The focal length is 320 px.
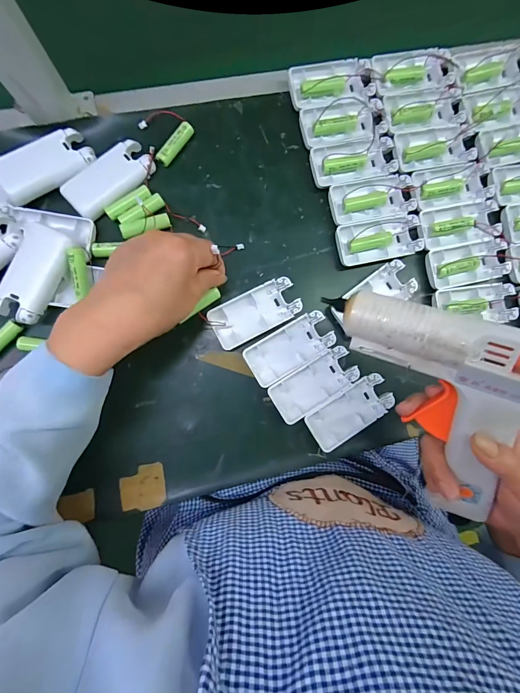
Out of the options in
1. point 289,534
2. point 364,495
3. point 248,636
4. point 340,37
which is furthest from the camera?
point 340,37

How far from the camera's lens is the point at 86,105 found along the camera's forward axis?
344 mm

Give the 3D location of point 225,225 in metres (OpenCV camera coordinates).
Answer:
(-0.037, -0.131, 0.350)

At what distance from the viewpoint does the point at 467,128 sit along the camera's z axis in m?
0.369

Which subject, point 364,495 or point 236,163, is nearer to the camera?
point 364,495

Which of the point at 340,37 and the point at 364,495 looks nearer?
the point at 364,495

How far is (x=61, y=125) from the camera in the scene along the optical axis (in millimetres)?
329

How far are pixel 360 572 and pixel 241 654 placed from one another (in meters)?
0.082

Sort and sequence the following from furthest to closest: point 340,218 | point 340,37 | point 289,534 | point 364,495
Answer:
point 340,37 → point 340,218 → point 364,495 → point 289,534

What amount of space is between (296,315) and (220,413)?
0.427 ft

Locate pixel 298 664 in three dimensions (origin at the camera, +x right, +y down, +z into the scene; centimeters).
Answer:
(1.8, 15.3, 15.5)

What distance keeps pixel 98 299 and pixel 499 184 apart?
43.7cm

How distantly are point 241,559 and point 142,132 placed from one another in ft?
1.337

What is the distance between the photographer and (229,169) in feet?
1.168

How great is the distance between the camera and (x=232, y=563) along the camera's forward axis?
0.207 metres

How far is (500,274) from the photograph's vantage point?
36.7 centimetres

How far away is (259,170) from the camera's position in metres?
0.360

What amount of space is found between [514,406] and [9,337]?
0.436 meters

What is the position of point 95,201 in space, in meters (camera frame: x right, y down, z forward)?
(-0.167, -0.146, 0.327)

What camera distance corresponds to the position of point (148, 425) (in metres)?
0.339

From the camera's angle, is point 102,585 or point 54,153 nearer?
point 102,585

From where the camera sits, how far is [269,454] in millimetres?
346

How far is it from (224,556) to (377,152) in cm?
41.7
